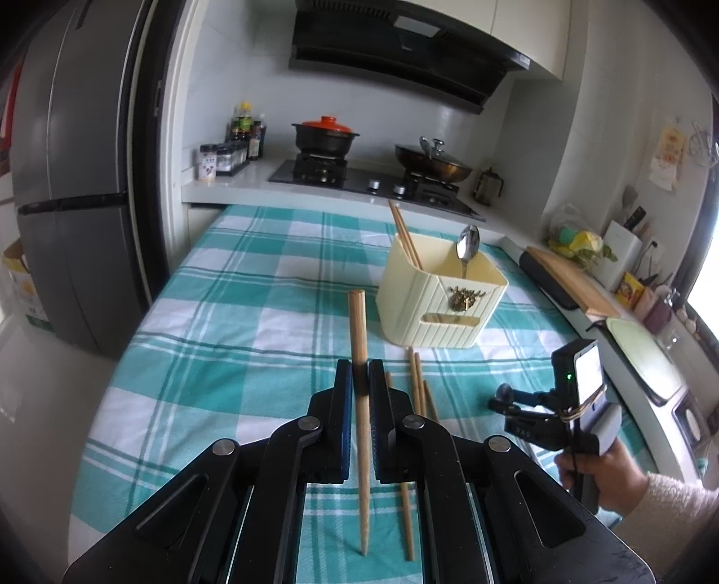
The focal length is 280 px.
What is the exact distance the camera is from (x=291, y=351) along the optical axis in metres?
0.345

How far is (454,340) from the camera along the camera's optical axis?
0.402 metres

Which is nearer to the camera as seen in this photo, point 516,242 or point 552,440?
point 552,440

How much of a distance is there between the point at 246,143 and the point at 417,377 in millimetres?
1037

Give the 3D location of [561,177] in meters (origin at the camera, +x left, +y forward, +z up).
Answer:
(-0.799, 0.796, 0.473)

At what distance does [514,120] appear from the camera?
3.268ft

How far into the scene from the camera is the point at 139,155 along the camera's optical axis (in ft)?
1.611

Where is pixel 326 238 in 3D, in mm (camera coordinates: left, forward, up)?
(73, 638, 139)

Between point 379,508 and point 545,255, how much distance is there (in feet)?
2.744

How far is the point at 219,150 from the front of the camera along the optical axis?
68.7 cm

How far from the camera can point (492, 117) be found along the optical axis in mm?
1075

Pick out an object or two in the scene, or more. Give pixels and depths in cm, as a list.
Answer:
- black pot (325, 135): 81.5 cm
- cream utensil holder (438, 299): 34.7 cm
- wok (432, 164): 86.1 cm
- wooden chopstick (360, 342): 13.0 cm
- cutting board (571, 279): 60.8 cm
- spoon (468, 245): 43.0 cm

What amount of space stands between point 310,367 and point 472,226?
0.339m

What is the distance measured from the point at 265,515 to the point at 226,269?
48.1 centimetres

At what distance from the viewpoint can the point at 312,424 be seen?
76 mm

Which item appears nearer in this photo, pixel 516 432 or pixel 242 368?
pixel 516 432

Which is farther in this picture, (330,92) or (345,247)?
(330,92)

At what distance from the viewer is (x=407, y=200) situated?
2.824 feet
